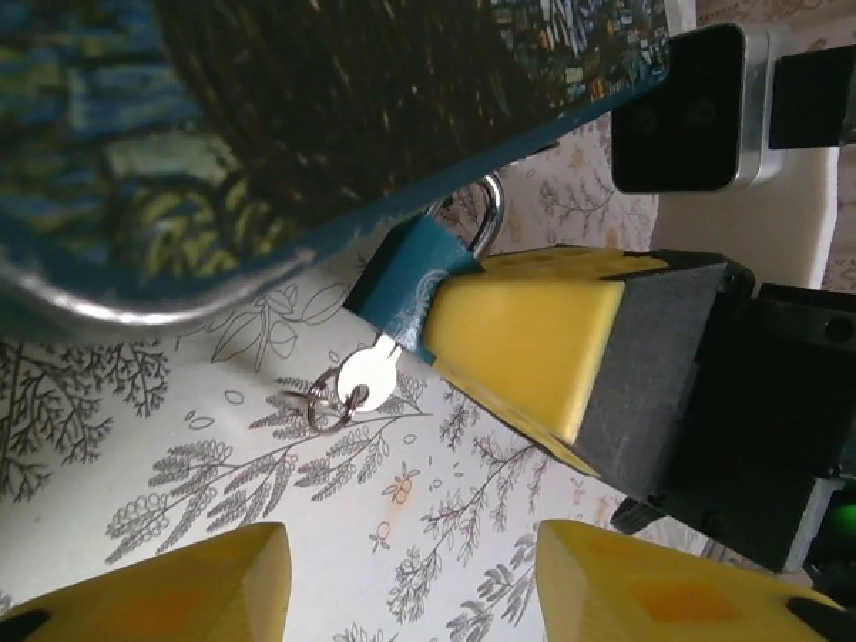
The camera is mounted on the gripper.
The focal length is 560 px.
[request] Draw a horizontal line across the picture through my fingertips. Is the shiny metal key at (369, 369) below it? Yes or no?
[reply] No
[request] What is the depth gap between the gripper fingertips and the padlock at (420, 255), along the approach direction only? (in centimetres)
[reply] Around 4 cm
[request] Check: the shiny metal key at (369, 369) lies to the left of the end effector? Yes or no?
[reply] Yes
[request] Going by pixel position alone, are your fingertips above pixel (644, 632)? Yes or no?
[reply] Yes
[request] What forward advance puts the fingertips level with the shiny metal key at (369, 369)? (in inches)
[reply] Around 3 in
